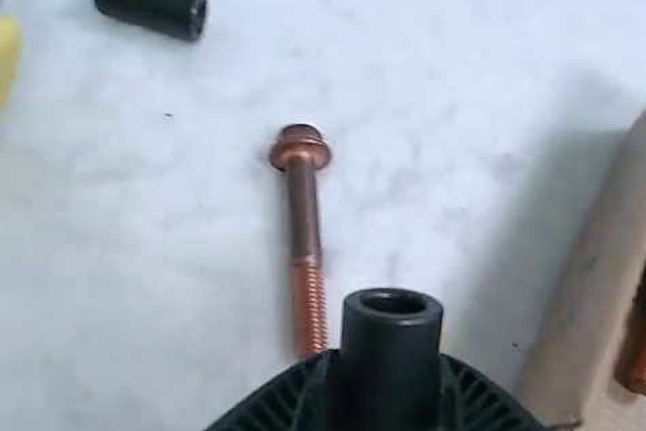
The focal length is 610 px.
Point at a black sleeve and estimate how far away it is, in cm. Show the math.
Location: (389, 419)
Endpoints: (330, 390), (440, 392)
Apparent size = sqrt((440 - 330)**2 + (392 - 390)**2) = 110 px
Actual size ~ 2.2 cm
Depth = focal length * actual size / apparent size = 610 * 2.2 / 110 = 12.2 cm
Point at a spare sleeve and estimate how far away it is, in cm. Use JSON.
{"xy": [150, 0], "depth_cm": 20.1}
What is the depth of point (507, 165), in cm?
22.5
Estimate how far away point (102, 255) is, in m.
0.176
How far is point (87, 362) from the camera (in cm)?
16.4
